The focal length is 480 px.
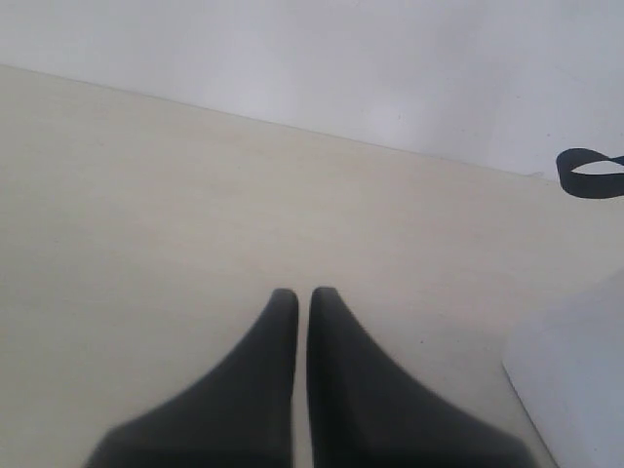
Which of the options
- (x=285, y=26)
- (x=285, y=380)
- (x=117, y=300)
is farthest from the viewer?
(x=285, y=26)

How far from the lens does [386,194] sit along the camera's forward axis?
56.5 cm

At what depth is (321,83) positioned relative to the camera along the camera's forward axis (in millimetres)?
639

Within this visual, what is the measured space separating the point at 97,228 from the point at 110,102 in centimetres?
27.2

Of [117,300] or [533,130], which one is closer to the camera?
[117,300]

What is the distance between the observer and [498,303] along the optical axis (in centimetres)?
43.5

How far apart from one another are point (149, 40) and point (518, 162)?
1.751 ft

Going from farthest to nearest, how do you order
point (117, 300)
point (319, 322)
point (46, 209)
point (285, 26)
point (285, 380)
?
point (285, 26) > point (46, 209) > point (117, 300) > point (319, 322) > point (285, 380)

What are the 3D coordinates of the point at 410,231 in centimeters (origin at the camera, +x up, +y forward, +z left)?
(-2.1, 50.7, -10.6)

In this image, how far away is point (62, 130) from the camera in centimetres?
53.0

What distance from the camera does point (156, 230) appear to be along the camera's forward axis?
0.42 meters

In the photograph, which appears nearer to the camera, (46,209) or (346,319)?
(346,319)

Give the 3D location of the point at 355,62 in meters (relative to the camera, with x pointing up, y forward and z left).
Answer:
(0.193, 0.622, -0.058)

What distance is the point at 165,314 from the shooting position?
0.34m

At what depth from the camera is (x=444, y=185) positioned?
62.1cm

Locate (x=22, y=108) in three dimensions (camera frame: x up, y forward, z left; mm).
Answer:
(118, 551, 327)

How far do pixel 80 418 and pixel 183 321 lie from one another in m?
0.09

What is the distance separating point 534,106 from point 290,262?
0.44 m

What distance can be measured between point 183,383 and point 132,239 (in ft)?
0.49

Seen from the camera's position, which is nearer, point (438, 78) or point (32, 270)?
point (32, 270)

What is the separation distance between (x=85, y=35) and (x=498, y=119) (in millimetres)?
554

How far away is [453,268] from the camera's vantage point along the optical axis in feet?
1.53

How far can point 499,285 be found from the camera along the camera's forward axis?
0.46 meters
